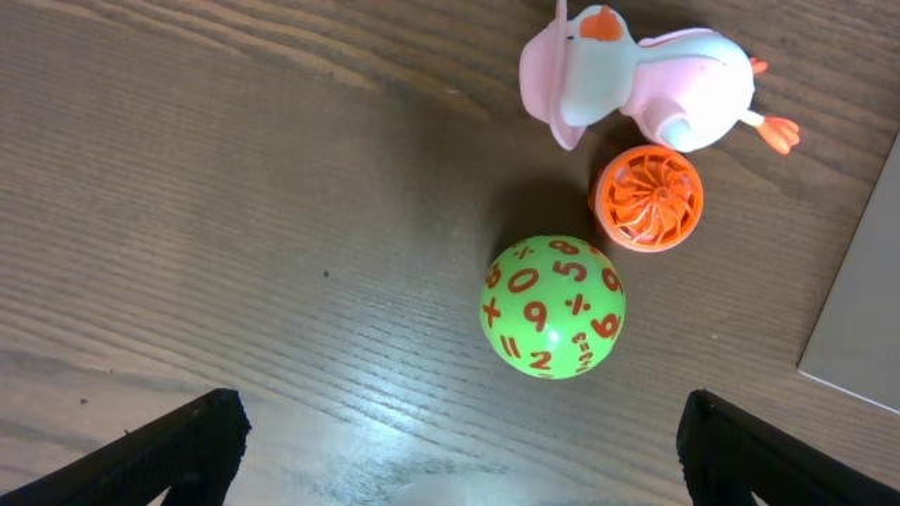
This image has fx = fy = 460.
### What is the 3D position of the pink-white duck toy relative to the camera, given as x, y, z in cm with axes x right, y up, z backward?
[9.5, 7.6, -19.6]

### Give the 3D coordinates of the ball relative to the camera origin, in cm, with the axis convention x right, y up, z backward.
[4.0, -1.6, -18.3]

